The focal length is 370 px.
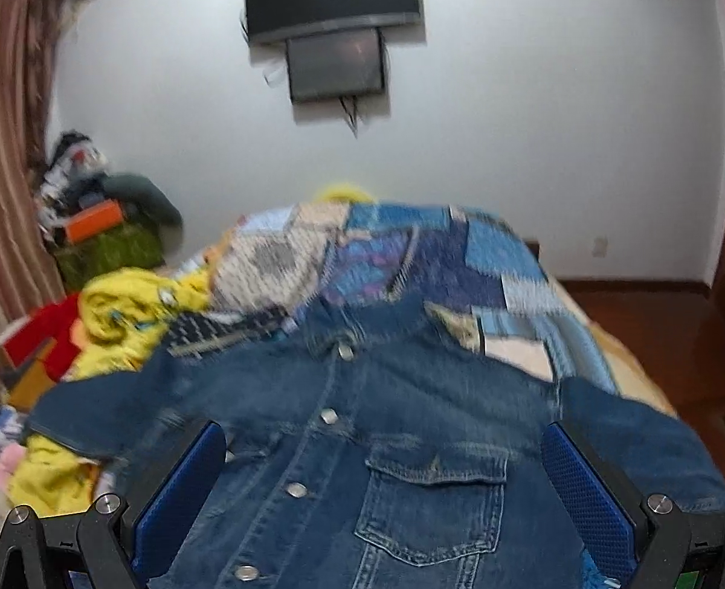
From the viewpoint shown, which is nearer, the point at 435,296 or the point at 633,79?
the point at 435,296

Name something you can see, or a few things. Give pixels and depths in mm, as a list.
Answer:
- denim jacket (393,464): 319 mm
- bed (604,356): 435 mm
- patchwork quilt (453,259): 751 mm

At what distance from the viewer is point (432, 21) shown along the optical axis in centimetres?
123.2

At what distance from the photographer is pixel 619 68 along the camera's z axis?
1171mm

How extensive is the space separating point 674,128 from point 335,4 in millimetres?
1693

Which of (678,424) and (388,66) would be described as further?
(388,66)

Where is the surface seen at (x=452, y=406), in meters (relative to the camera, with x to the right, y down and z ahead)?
(0.099, 0.123, 0.389)

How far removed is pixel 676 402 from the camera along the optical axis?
948 millimetres

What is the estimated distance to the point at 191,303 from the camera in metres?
0.70

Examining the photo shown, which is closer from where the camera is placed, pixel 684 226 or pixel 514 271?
pixel 514 271

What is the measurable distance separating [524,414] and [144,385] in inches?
19.59

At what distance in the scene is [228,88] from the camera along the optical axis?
4.698ft

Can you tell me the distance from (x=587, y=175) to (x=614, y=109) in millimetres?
366

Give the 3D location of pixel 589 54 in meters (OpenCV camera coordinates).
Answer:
(0.983, -1.099, 1.177)

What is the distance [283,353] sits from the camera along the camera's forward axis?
1.630 feet

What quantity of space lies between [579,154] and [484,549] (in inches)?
67.46

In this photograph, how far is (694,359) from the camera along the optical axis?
3.653 ft

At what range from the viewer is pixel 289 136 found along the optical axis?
1.53 meters
